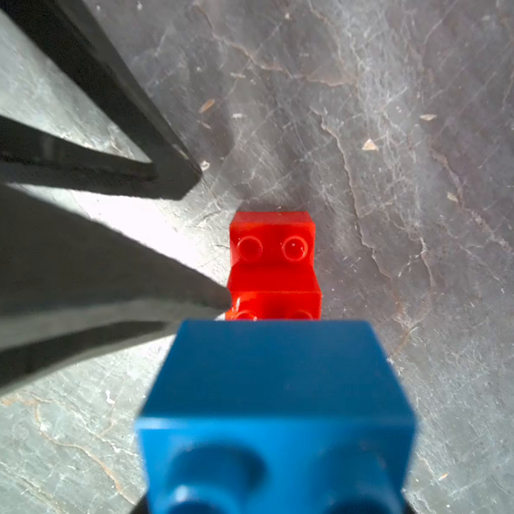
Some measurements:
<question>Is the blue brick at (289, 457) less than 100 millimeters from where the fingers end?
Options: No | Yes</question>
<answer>Yes</answer>
